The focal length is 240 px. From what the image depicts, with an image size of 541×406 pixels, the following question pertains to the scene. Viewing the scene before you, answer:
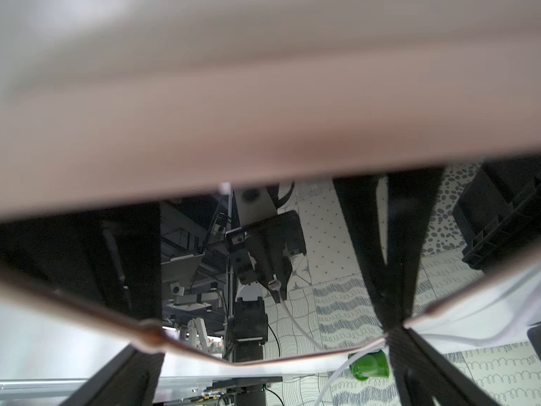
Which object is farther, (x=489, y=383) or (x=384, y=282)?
(x=489, y=383)

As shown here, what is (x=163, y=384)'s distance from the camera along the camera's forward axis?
34.1 cm

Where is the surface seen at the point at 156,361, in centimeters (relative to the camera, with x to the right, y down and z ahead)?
(-4.3, 5.5, 9.1)

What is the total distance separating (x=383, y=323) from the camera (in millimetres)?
89

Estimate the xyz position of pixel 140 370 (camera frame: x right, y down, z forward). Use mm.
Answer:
(-43, 52, 81)

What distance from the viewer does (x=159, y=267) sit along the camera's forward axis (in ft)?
0.235

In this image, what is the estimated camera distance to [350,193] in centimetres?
6.3

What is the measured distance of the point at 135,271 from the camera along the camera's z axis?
0.228ft

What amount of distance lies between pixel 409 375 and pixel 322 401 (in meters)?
0.749

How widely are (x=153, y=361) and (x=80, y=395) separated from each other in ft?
0.087

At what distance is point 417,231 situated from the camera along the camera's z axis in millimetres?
64

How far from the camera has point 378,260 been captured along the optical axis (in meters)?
0.072

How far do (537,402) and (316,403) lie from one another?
19.01 inches

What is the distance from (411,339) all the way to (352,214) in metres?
0.050

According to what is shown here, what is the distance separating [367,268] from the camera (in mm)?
74

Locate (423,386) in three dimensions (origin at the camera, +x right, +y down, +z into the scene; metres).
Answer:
(0.049, 0.055, 0.075)

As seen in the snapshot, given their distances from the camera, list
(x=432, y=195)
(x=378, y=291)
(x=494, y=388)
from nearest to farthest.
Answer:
(x=432, y=195), (x=378, y=291), (x=494, y=388)

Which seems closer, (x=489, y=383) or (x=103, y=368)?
(x=103, y=368)

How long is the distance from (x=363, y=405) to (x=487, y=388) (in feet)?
0.932

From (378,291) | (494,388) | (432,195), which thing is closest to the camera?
(432,195)

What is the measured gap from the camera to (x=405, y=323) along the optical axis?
0.294ft

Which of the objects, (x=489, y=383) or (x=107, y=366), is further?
(x=489, y=383)
